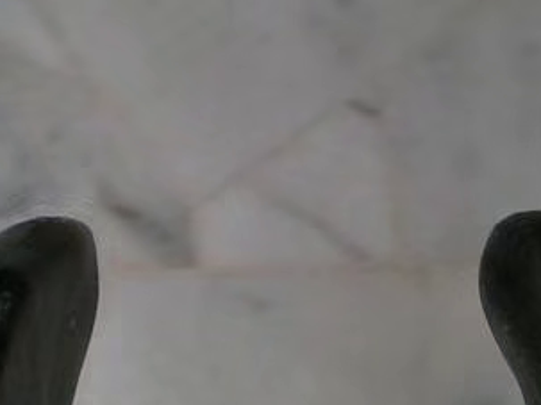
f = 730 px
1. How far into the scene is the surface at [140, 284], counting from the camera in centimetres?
approximately 71.5cm
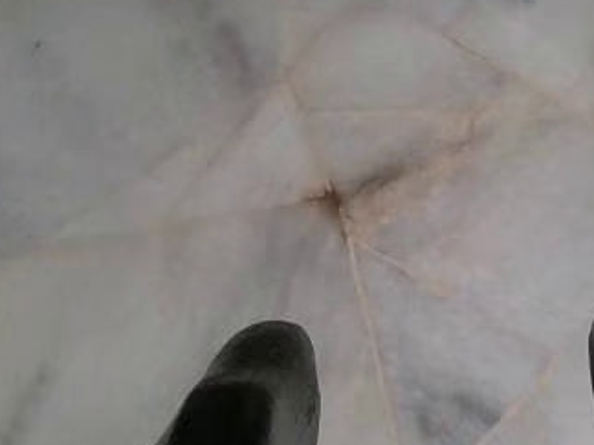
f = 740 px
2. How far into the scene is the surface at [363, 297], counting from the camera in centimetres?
approximately 71.0cm
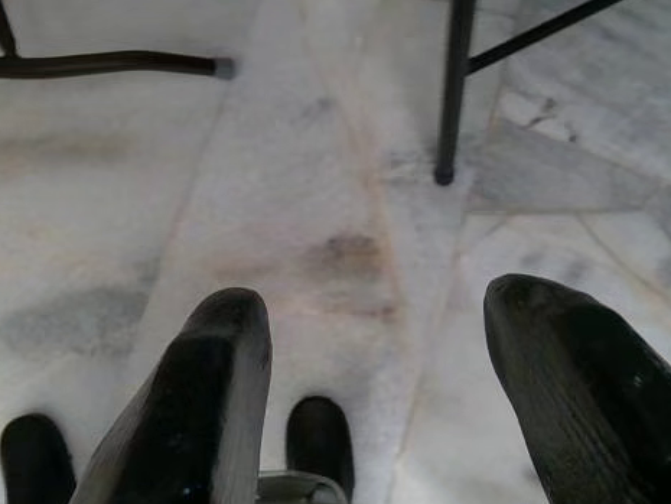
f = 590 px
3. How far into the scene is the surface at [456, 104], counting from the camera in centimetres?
approximately 53.0cm
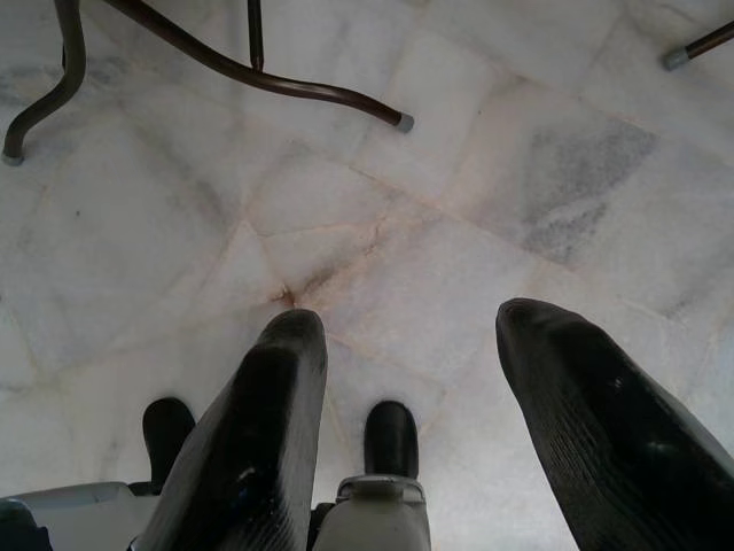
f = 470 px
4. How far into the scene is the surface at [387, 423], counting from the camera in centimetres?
approximately 62.7cm
